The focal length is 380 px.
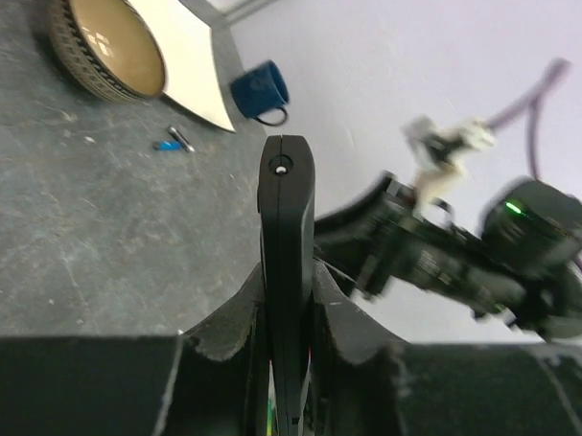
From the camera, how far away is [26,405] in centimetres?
3.0

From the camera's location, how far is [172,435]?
3.7 centimetres

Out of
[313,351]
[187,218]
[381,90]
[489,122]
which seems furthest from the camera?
[381,90]

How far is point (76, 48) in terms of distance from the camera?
0.988 feet

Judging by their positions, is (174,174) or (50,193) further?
(174,174)

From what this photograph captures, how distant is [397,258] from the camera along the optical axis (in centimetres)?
30.0

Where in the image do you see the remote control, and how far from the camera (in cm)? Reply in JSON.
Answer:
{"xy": [287, 220], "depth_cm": 8.1}

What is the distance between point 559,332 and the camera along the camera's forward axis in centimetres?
30.9

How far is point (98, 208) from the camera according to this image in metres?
0.330

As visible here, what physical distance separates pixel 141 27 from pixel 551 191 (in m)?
0.401

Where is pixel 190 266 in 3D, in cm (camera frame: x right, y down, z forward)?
(-11.3, 5.5, 42.2)

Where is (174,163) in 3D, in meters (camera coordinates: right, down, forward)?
(-0.143, -0.066, 0.460)

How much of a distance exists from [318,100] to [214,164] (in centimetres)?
36.4

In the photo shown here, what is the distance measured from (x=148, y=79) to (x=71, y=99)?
2.96 inches

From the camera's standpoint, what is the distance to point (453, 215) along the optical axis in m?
0.759

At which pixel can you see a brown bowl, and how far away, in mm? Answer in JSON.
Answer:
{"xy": [108, 43], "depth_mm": 368}

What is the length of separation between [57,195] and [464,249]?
0.331 meters

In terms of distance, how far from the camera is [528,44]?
69.5 cm

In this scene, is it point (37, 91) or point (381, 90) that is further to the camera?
point (381, 90)
